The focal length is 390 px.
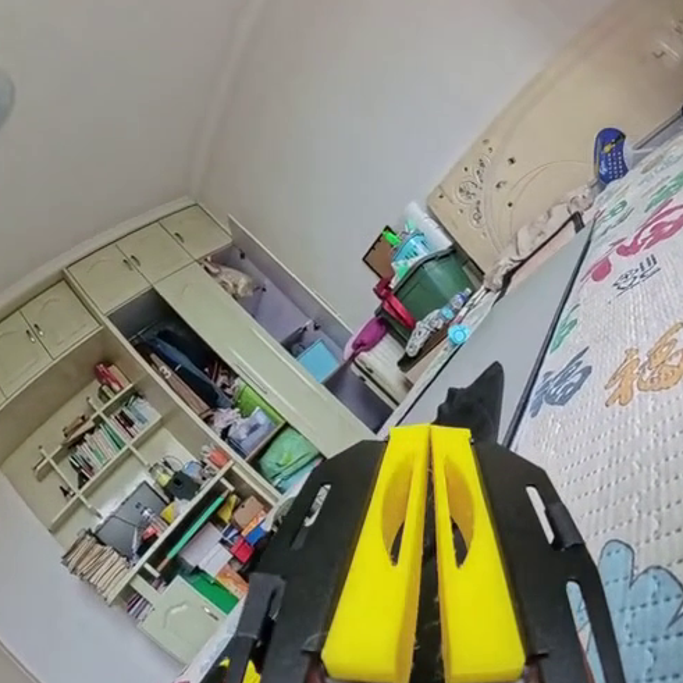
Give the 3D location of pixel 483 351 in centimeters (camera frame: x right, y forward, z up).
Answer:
(34.8, 93.3, -1.6)

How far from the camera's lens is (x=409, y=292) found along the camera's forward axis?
9.456 ft

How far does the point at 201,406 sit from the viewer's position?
135.25 inches

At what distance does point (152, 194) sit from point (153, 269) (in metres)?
0.915

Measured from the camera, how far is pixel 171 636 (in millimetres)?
2284

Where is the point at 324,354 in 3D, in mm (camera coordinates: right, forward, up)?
(-180, 4230, -127)

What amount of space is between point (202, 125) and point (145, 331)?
7.085 feet

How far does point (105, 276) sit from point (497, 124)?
11.792 ft

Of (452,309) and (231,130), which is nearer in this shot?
(452,309)

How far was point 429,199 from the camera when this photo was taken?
2.915 metres

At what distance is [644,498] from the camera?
17.0cm

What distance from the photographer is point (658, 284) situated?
0.369 m

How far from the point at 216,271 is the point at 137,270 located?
0.823 metres

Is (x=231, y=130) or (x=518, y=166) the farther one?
(x=231, y=130)

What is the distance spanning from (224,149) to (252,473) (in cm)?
316.8

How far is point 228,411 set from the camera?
359.0cm

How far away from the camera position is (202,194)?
172.57 inches

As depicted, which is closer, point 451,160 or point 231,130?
point 451,160

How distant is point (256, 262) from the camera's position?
4.365 metres

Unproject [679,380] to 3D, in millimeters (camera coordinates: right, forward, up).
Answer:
(247, 219, -15)

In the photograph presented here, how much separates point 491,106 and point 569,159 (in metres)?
0.638
